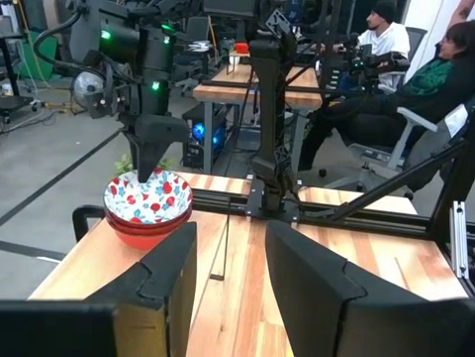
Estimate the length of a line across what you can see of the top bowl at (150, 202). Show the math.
Actual span ≈ 12.0 cm
Opposite edges: (104, 200), (192, 193)
Span in pixels = √((192 - 104)² + (200 - 193)²) = 88 px
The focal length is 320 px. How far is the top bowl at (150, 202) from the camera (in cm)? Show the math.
Distance from the camera = focal length · actual span / span in pixels = 320 · 12.0 / 88 = 43.6 cm
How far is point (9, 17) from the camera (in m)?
3.823
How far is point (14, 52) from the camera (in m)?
4.374
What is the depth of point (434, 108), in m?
1.646
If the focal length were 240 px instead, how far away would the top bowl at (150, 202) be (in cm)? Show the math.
Distance from the camera = focal length · actual span / span in pixels = 240 · 12.0 / 88 = 32.7 cm
